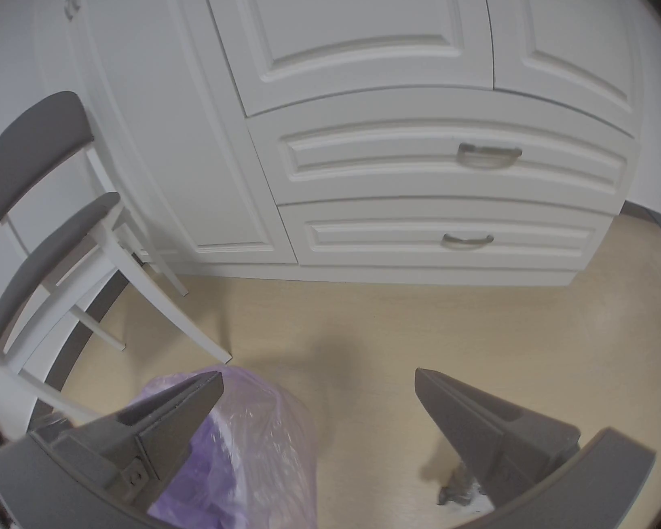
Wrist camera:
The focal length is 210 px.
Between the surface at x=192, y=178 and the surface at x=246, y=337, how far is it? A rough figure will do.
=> approximately 42 cm
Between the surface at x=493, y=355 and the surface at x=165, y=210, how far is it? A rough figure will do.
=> approximately 92 cm
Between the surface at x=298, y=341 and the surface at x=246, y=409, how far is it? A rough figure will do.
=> approximately 31 cm
